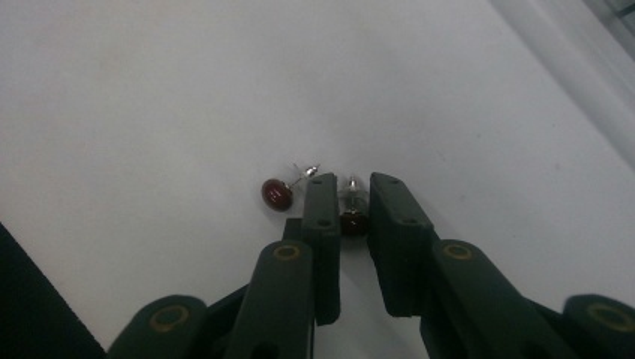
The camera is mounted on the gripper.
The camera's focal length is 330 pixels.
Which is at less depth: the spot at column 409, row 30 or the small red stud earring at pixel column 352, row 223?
Closer: the small red stud earring at pixel column 352, row 223
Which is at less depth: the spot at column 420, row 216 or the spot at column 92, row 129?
Closer: the spot at column 420, row 216
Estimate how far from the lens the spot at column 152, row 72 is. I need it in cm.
It's about 11.1 centimetres away.
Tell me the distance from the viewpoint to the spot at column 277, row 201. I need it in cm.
That's 10.7 centimetres.
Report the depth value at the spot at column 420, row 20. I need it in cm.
I'd estimate 11.4 centimetres.
